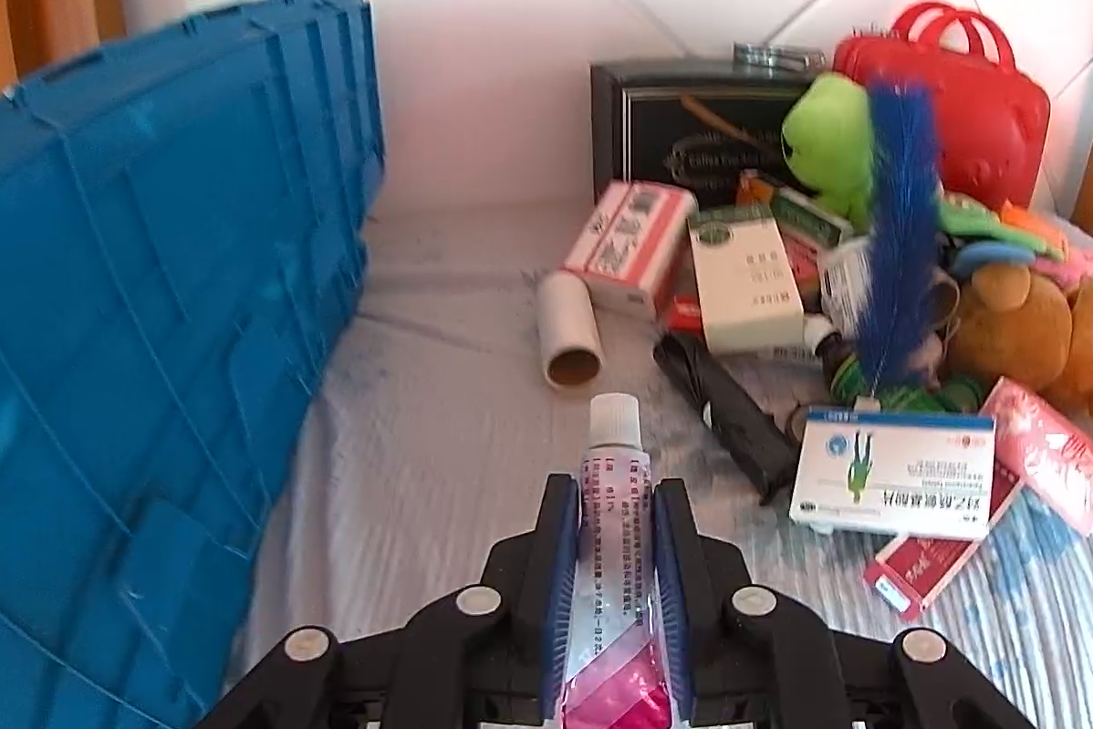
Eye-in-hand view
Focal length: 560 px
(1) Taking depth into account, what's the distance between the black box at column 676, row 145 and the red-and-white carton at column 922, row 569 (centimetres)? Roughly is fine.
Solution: 44
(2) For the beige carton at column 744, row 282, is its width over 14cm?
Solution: no
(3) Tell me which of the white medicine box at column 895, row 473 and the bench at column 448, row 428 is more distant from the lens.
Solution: bench
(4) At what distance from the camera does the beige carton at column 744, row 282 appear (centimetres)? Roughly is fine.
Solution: 42
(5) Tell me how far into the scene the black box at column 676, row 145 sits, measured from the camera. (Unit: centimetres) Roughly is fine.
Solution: 54
